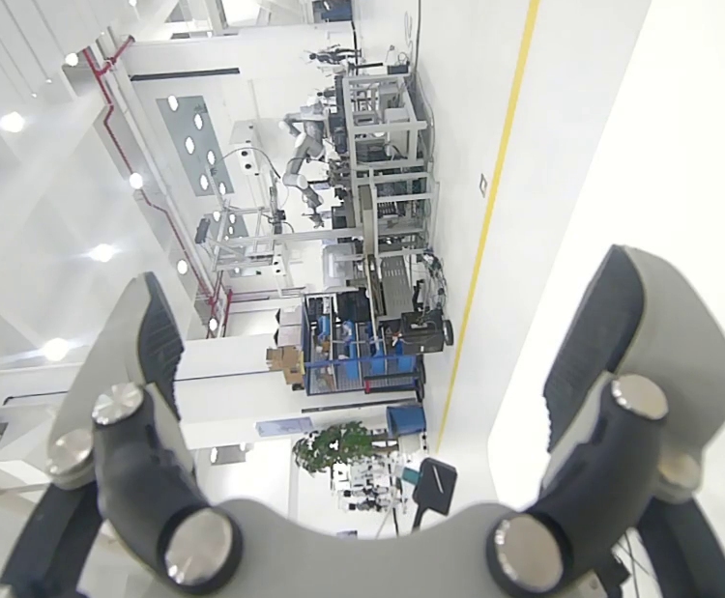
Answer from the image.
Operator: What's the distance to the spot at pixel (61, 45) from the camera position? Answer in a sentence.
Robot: From the lens, the spot at pixel (61, 45) is about 3134mm away.
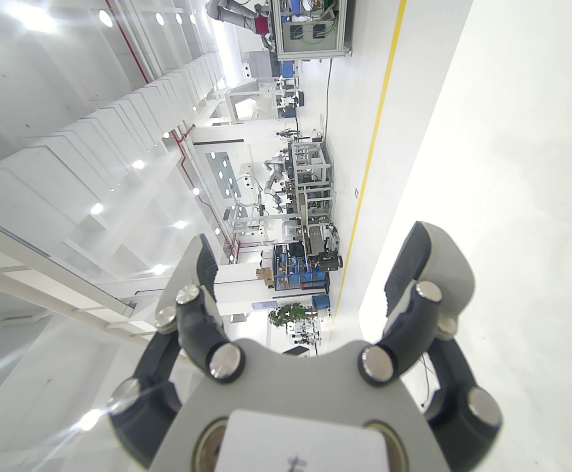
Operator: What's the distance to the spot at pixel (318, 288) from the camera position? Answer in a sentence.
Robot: From the lens, the spot at pixel (318, 288) is about 5664mm away.
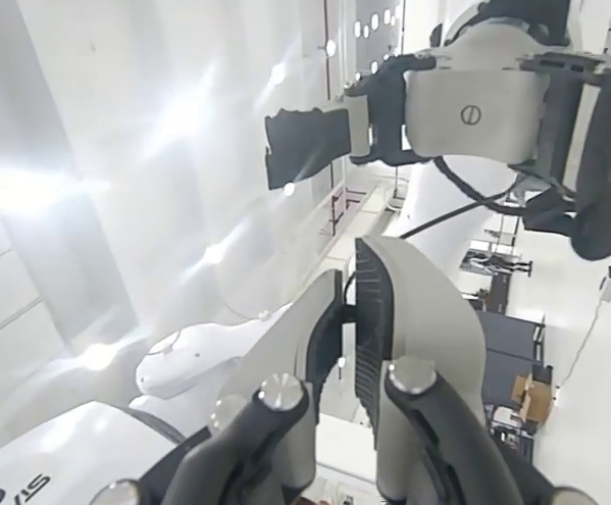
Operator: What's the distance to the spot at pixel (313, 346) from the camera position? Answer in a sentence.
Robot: From the lens, the spot at pixel (313, 346) is about 99mm away.
